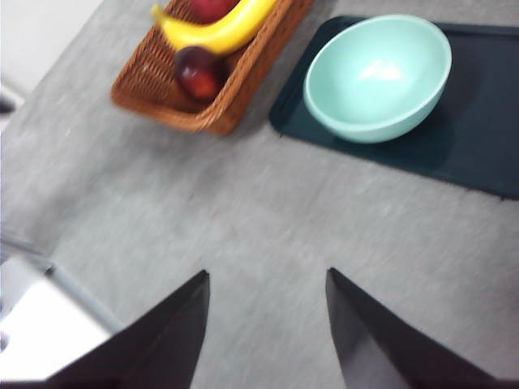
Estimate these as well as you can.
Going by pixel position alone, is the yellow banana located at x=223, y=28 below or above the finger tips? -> Above
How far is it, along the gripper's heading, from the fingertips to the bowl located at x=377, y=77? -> Roughly 28.5 cm
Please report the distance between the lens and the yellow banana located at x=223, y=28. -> Roughly 44.5 cm
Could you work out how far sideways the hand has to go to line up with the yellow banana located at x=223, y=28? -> 5.2 cm to the left
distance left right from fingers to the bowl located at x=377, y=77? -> 11.2 cm to the right
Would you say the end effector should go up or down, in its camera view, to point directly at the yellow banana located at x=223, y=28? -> Up
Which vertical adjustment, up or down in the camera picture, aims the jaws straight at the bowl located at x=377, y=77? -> Up
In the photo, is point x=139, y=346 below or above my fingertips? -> Below
